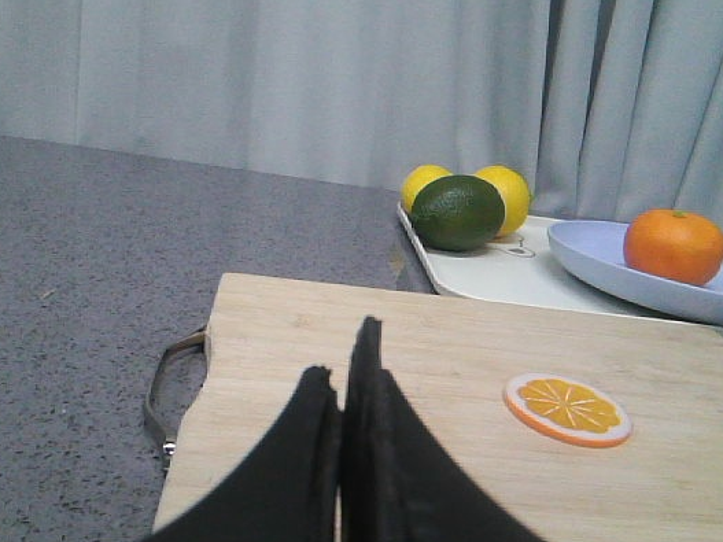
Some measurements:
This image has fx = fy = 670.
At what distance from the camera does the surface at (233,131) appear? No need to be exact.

75 centimetres

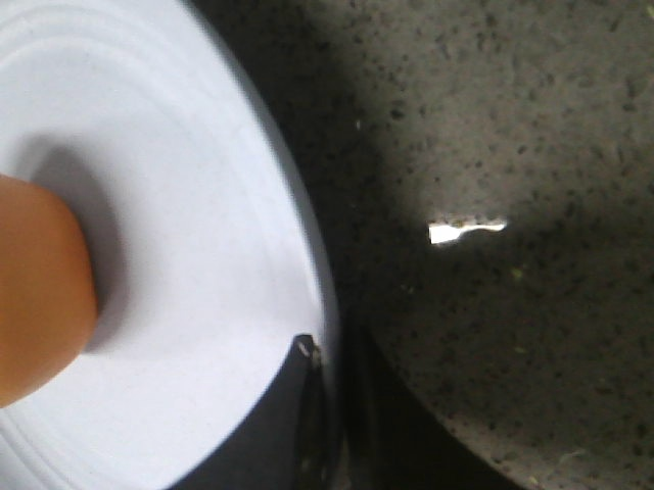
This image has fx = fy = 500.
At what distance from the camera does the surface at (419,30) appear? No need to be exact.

11 centimetres

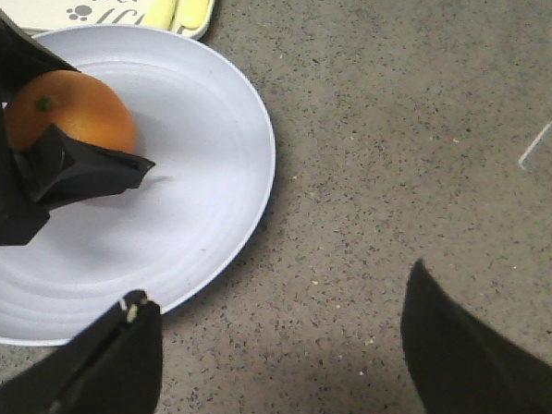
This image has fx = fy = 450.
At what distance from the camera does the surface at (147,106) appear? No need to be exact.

33 centimetres

